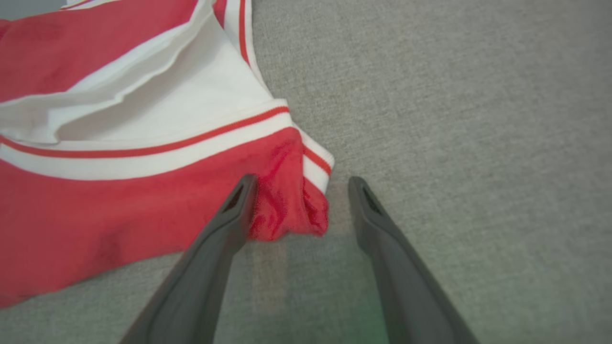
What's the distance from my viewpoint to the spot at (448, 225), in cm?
Close to 8.9 cm.
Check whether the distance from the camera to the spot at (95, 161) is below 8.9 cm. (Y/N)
N.
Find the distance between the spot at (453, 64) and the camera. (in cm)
11.3 cm.
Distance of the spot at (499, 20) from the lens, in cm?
Its depth is about 11.9 cm.
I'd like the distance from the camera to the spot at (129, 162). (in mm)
Roughly 112 mm.
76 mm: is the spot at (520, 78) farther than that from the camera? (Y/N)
Y.
